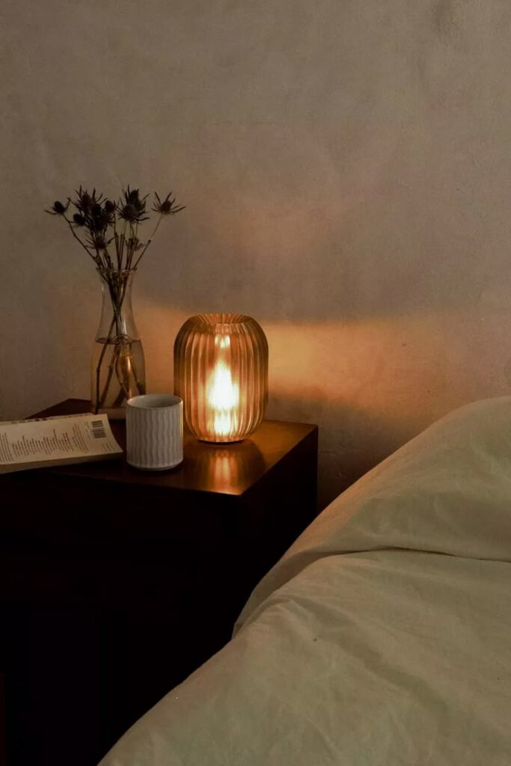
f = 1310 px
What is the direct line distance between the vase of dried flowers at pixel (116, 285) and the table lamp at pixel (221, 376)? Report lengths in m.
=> 0.215 m
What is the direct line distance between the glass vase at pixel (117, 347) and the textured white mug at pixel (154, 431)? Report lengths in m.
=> 0.210 m
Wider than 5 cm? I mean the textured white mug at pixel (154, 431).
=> yes
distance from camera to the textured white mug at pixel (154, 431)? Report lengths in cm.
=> 182.4 cm
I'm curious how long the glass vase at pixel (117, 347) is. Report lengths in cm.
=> 22.4 cm
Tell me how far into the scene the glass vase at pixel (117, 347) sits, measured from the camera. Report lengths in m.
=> 1.982 m
